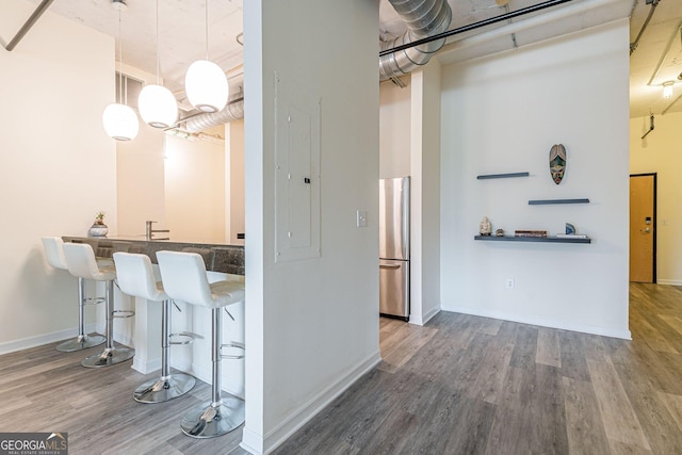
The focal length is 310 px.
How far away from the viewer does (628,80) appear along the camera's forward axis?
126 inches

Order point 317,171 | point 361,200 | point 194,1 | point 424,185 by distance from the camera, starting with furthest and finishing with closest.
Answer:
point 424,185, point 194,1, point 361,200, point 317,171

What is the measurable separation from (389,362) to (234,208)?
15.0ft

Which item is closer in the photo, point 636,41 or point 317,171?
point 317,171

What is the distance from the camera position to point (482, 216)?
402 centimetres

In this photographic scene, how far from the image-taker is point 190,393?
7.29 feet

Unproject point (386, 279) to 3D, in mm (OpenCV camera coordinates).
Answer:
(569, 656, 3953)

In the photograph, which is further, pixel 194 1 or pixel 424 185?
pixel 424 185

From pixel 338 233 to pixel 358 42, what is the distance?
1.50m

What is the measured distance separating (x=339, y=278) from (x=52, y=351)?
291cm

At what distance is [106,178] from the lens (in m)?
3.62

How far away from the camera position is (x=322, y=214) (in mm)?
2086

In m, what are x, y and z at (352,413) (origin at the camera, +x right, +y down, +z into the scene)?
(0.07, 1.18, 1.99)

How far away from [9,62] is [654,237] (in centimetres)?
961

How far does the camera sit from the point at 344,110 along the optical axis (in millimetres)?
2305

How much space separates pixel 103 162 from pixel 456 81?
174 inches

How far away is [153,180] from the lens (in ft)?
15.0

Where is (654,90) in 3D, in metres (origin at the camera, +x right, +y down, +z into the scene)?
(4.88, -2.14, 4.89)

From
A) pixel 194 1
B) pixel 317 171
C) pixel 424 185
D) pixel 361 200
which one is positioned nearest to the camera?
pixel 317 171

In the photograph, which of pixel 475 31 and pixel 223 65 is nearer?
pixel 475 31

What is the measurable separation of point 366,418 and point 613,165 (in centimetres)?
350

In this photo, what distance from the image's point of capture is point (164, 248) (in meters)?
2.22

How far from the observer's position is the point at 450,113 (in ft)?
13.8
